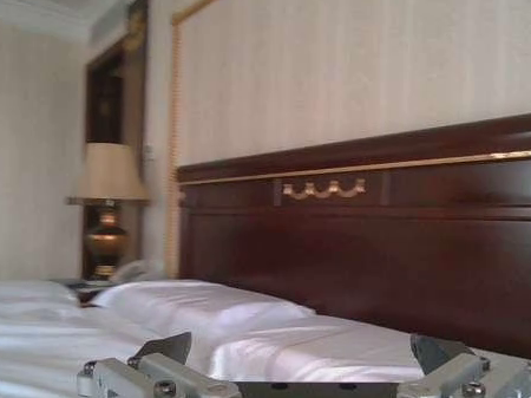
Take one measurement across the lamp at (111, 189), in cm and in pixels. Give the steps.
True size: about 59.3 cm
Endpoints: (92, 254), (125, 146)
Size in the image = sqrt((125 - 92)^2 + (254 - 146)^2) = 113 px
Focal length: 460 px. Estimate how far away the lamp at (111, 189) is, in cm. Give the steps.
Depth = focal length * true size / size in the image = 460 * 59.3 / 113 = 241.4 cm
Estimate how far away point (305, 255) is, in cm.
152.4
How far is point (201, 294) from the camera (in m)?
1.603
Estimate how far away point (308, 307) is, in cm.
151.8
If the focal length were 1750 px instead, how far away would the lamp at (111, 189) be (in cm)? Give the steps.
Depth = focal length * true size / size in the image = 1750 * 59.3 / 113 = 918.4 cm
